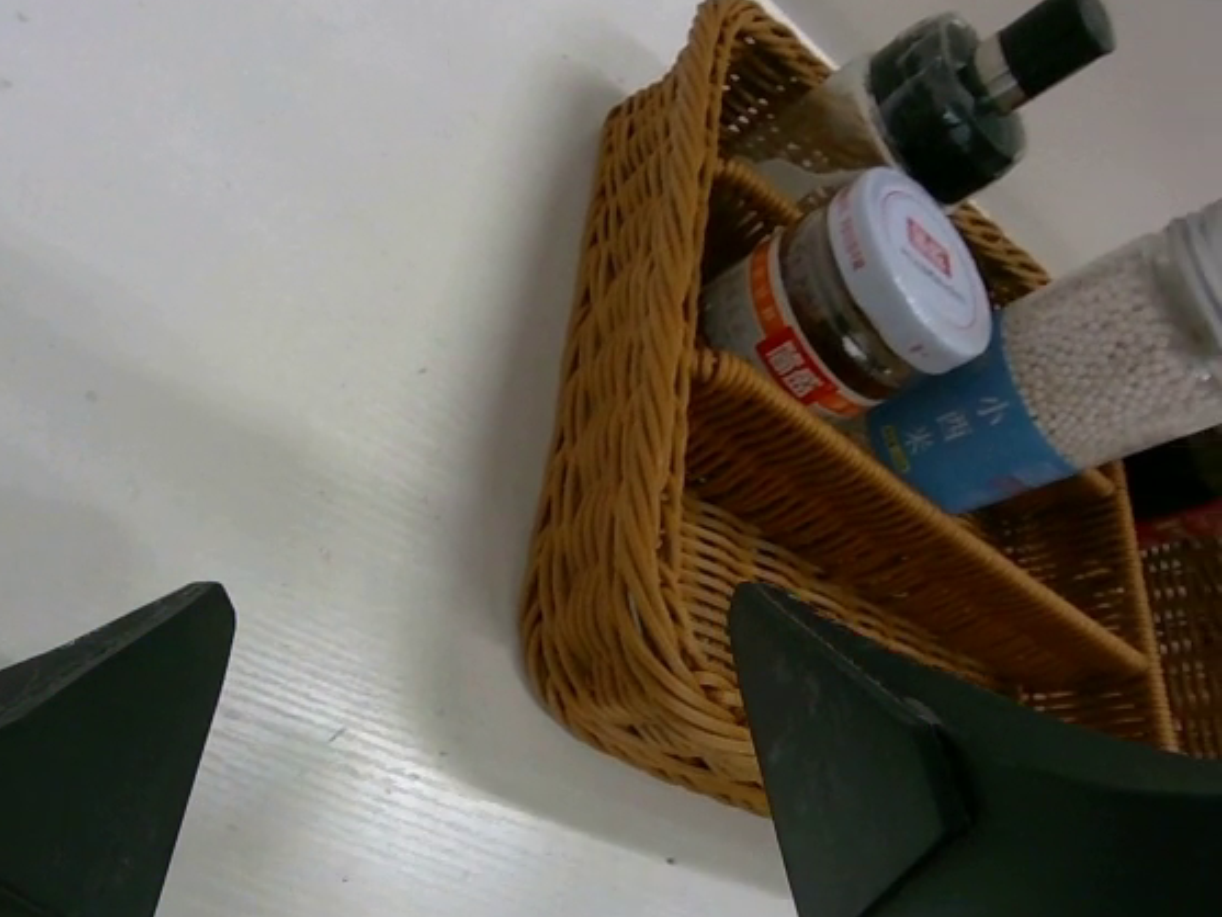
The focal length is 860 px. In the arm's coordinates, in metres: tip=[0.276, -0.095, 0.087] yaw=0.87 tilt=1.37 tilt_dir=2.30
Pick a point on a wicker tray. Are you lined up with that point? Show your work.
Wicker tray: pixel (994, 617)
Where the gripper would land if lowered straight down: (300, 691)
Error right in the image ~ 0.256 m
Error up in the image ~ 0.051 m
Image right, in the arm's axes = (cos(yaw), sin(yaw)) = (cos(0.87), sin(0.87)) = (0.645, 0.764)
Image up, in the arm's axes = (-sin(yaw), cos(yaw)) = (-0.764, 0.645)
Move = error right * image right + error up * image up = 0.256 * (0.645, 0.764) + 0.051 * (-0.764, 0.645) = (0.126, 0.228) m
Target = tip + move = (0.276, -0.095) + (0.126, 0.228) = (0.402, 0.133) m
Distance to move = sqrt(0.126**2 + 0.228**2) = 0.260 m
Lined up (within 0.02 m)? 0.260 >= 0.02, so no
